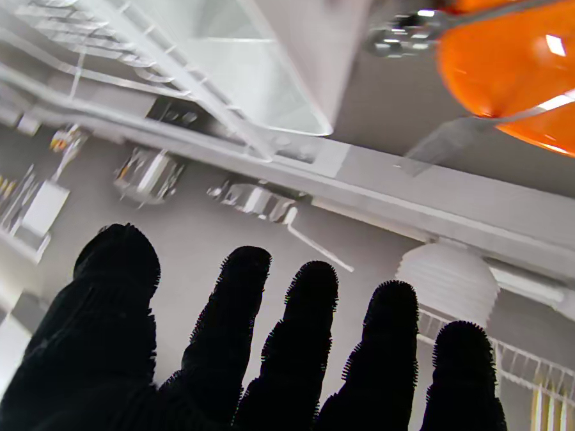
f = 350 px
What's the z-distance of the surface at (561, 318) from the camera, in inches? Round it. 16
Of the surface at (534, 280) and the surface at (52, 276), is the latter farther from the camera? Yes.
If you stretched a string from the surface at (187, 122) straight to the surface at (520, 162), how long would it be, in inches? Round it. 19
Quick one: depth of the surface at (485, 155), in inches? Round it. 15
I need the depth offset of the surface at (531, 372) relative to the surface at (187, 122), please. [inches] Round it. -9
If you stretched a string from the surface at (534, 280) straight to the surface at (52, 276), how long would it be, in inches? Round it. 28
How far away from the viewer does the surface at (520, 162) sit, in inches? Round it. 15
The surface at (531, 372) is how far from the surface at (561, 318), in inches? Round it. 3
